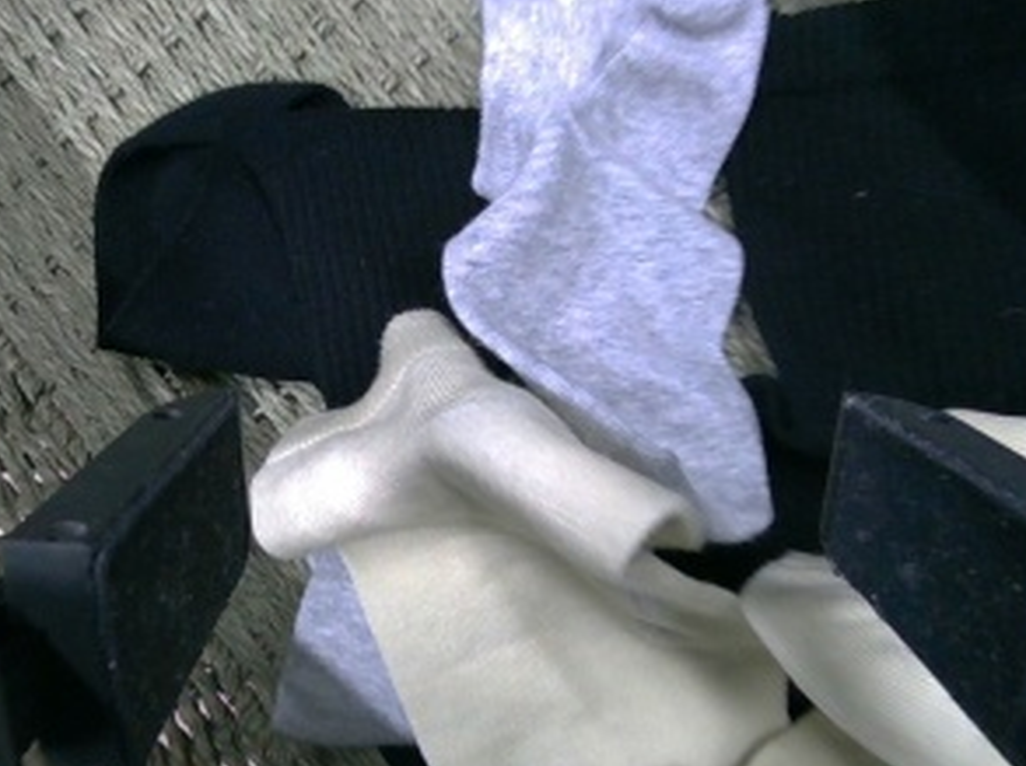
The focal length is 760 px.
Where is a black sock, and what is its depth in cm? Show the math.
Pixel: (285, 201)
Edge pixels: (258, 376), (310, 84)
Apparent size = sqrt((310 - 258)^2 + (376 - 84)^2) = 297 px
True size ≈ 7.5 cm
Distance = focal length * true size / apparent size = 760 * 7.5 / 297 = 19.2 cm
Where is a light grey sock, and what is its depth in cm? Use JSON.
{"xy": [590, 271], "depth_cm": 16.3}
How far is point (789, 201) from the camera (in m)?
0.173
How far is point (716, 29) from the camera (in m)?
0.168
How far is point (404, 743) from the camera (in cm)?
16.9
